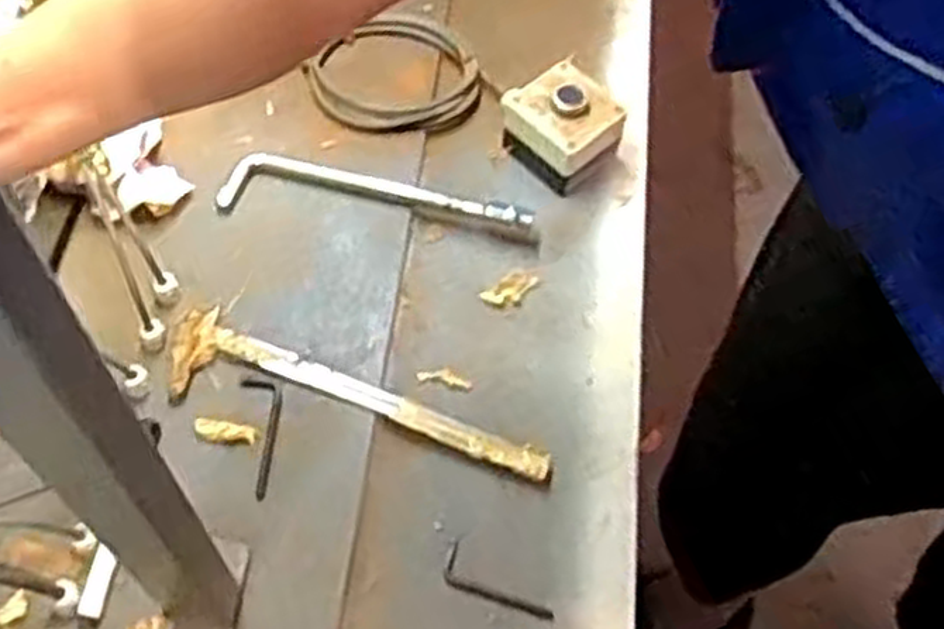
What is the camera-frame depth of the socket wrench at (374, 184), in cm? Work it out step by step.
Edge pixels: (215, 200), (533, 214)
Actual size parallel to the image plane ≈ 26.7 cm
Size in the image = √((533 − 215)² + (214 − 200)²) = 318 px
Focal length ≈ 1030 px
Distance from the camera = focal length × actual size ÷ size in the image = 1030 × 26.7 ÷ 318 = 86.5 cm
